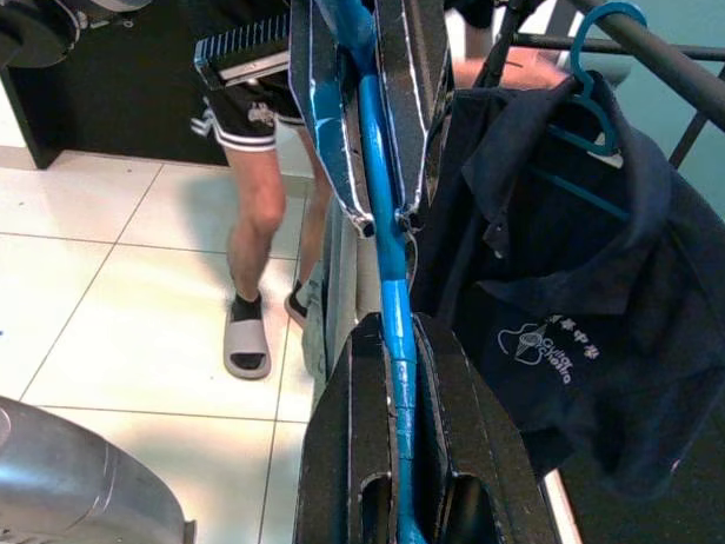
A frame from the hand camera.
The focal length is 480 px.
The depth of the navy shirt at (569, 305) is 17.4in.
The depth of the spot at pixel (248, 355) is 41.4in.
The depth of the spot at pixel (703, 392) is 15.1in.
